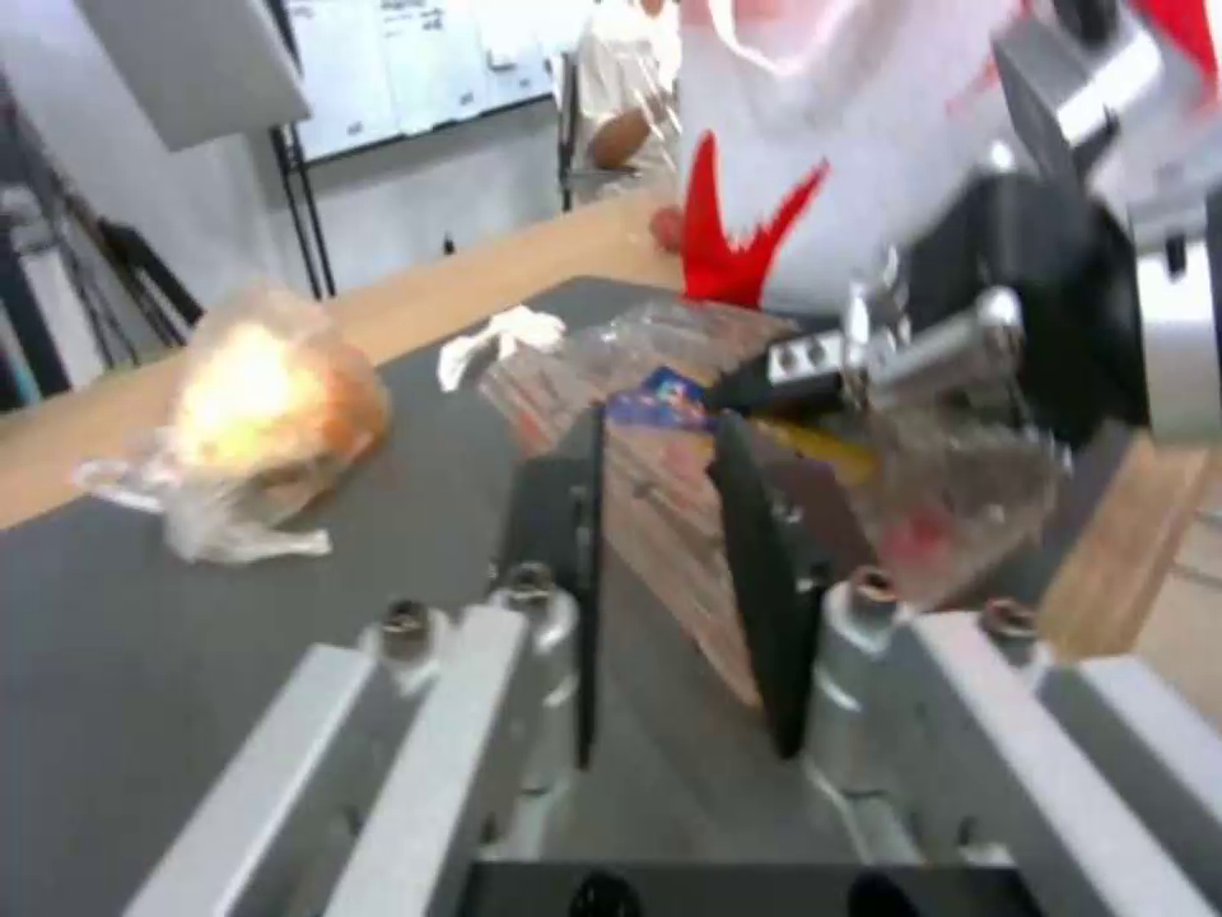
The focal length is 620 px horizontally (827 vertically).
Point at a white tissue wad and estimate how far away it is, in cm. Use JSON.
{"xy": [502, 338], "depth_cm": 38.3}
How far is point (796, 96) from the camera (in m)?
0.304
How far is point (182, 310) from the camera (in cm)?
198.6
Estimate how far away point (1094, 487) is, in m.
0.193
